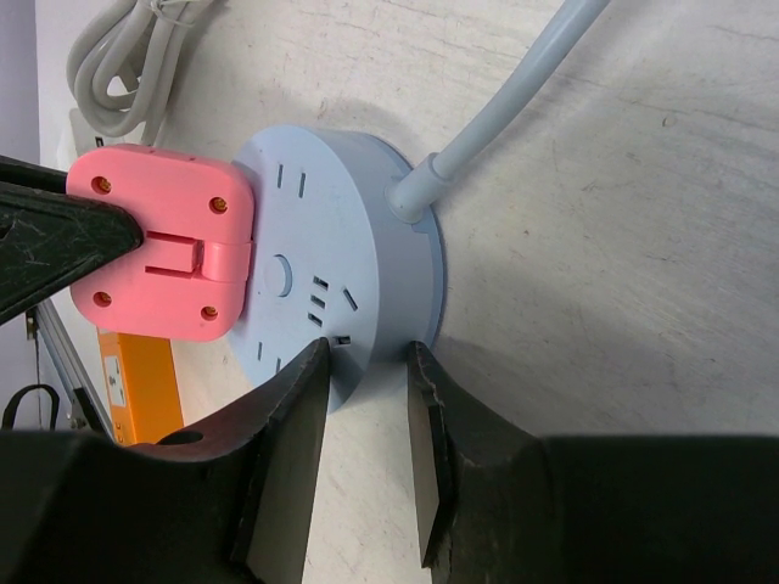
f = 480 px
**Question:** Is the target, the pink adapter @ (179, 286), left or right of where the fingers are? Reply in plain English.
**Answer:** Relative to the end effector, the pink adapter falls on the left.

